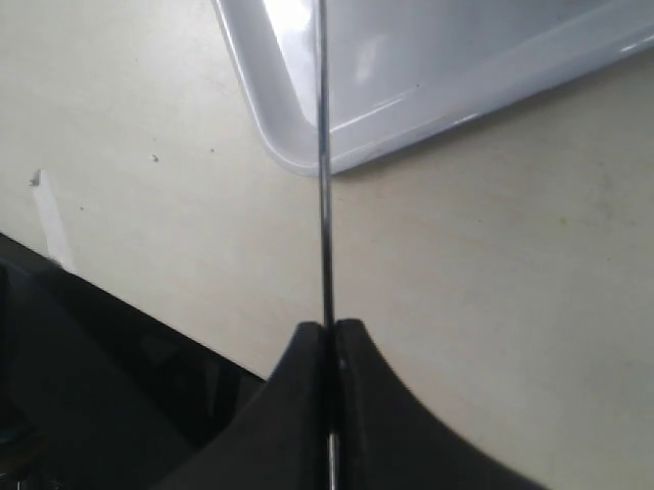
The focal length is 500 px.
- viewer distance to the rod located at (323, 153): 0.206 meters
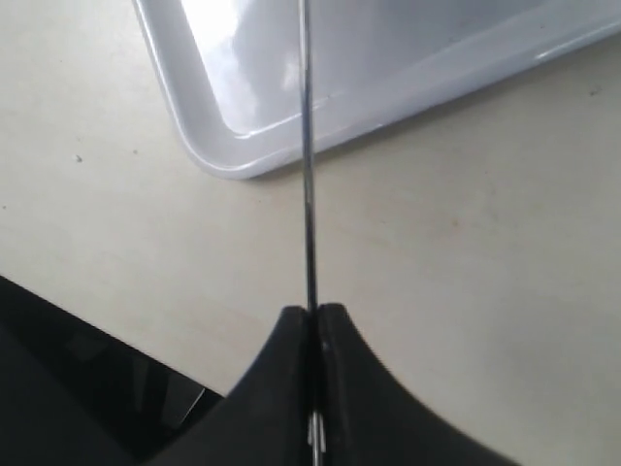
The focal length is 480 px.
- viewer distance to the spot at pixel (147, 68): 0.232 meters
